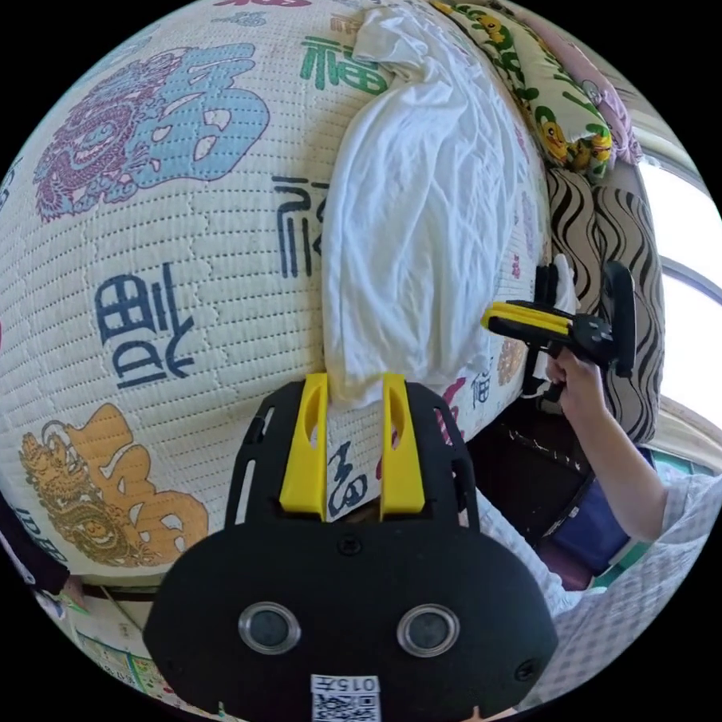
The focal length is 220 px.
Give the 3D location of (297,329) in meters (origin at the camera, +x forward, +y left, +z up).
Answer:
(0.144, 0.042, 0.021)

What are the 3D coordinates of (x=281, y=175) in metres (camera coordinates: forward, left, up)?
(0.109, 0.050, 0.118)

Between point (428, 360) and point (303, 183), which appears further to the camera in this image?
point (428, 360)

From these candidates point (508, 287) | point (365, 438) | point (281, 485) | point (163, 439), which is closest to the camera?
point (281, 485)

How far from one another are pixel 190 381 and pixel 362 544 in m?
0.13

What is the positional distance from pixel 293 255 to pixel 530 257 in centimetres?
54.4

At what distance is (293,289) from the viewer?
135 mm

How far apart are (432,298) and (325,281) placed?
10.6 cm

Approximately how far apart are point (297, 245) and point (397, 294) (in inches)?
3.37

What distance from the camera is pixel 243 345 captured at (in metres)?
0.13

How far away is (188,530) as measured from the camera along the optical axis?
4.76 inches

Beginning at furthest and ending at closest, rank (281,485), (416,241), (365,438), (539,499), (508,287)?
(539,499)
(508,287)
(365,438)
(416,241)
(281,485)

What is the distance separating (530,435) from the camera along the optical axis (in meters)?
0.60

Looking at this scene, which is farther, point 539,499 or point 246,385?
point 539,499

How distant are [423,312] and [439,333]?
0.111 ft

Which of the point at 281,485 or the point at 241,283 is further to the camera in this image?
the point at 241,283

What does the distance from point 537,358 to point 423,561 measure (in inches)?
26.04

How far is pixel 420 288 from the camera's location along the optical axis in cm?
18.4

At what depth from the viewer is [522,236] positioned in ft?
1.14

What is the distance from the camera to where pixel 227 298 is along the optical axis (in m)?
0.11

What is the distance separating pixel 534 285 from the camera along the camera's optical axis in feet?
1.48

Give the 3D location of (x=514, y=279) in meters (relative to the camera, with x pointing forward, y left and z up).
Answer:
(0.345, -0.284, 0.153)

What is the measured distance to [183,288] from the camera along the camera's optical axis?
0.10m
